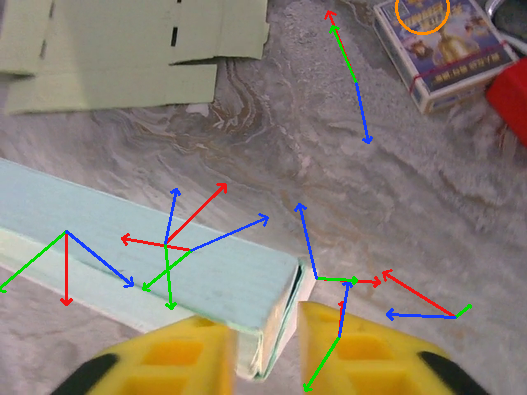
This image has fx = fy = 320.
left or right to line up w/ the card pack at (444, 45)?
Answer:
Right
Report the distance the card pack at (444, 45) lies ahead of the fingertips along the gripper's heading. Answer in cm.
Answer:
16.5 centimetres
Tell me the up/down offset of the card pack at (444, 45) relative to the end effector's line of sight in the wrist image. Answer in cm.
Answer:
7.3 centimetres up
